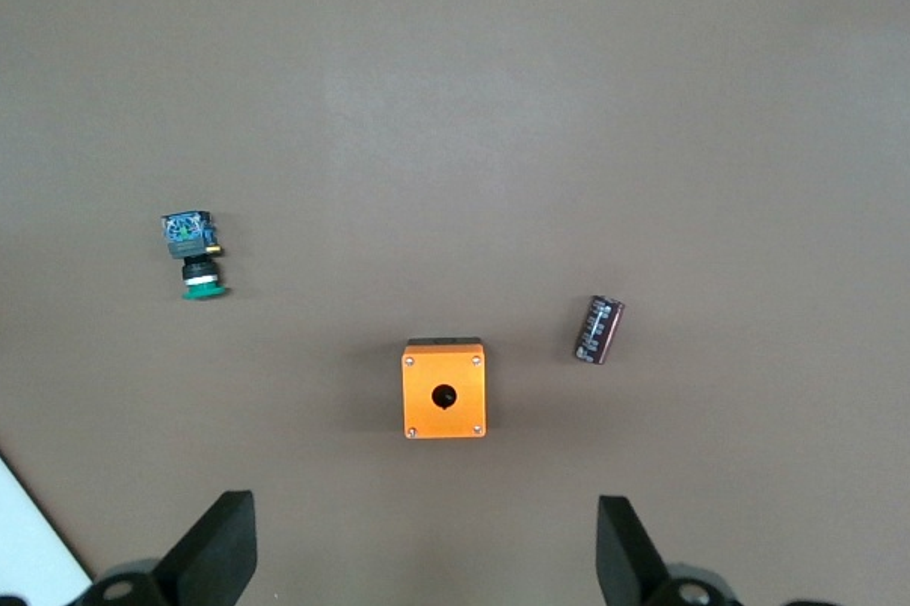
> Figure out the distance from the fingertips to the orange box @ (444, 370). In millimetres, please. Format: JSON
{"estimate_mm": 350}
